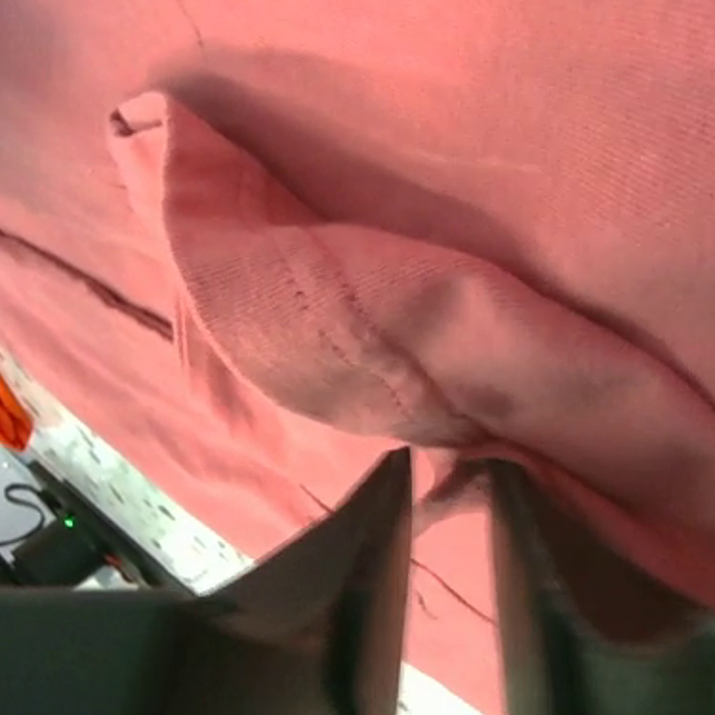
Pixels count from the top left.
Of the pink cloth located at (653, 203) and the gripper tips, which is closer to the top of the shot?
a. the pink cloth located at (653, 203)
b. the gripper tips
a
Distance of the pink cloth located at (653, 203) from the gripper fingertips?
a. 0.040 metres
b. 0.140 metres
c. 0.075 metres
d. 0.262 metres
c
